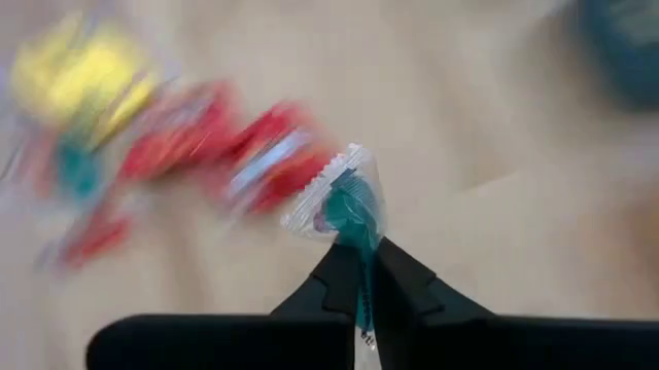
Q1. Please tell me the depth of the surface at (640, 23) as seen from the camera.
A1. 0.227 meters

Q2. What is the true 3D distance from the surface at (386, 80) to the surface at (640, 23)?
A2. 0.175 meters

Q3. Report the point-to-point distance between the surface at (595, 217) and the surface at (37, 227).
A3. 0.386 meters

